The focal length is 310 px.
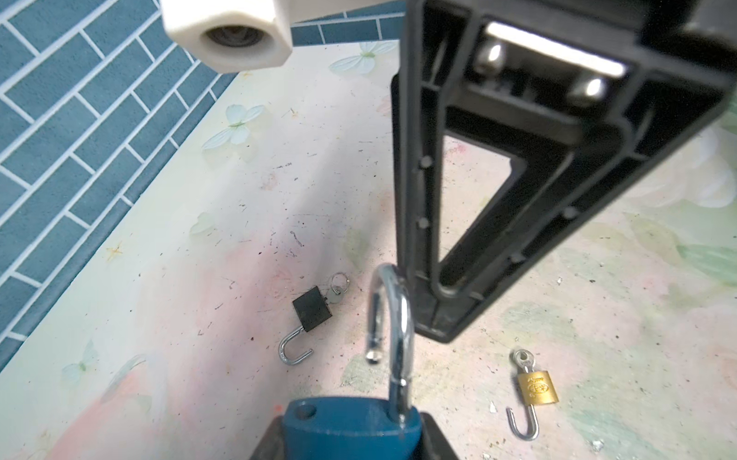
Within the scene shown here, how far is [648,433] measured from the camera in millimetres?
204

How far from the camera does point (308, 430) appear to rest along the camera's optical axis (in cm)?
7.7

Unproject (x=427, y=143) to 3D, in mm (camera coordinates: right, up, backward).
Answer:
(14, 19, -77)

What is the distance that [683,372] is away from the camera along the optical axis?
0.716 feet

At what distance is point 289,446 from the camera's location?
0.255 feet

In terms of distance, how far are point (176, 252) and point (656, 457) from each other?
0.477 metres

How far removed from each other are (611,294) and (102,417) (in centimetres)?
47.5

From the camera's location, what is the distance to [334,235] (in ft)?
1.122

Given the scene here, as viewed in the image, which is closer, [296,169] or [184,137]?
[296,169]

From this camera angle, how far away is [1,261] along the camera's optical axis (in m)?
0.349

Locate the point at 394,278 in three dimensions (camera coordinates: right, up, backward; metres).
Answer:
(0.007, -0.014, -0.090)

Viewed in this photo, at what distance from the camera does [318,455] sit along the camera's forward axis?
0.249ft

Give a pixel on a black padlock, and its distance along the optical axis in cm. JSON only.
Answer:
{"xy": [311, 314], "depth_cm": 28.3}

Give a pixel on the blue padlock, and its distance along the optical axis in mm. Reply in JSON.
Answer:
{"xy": [350, 449], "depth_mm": 75}

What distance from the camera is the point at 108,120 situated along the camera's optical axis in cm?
43.6

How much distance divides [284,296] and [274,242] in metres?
0.069

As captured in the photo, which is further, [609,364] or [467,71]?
[609,364]

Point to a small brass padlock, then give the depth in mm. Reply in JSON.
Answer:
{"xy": [536, 387], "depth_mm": 221}

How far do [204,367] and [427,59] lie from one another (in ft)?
1.056

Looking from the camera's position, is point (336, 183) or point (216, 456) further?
point (336, 183)
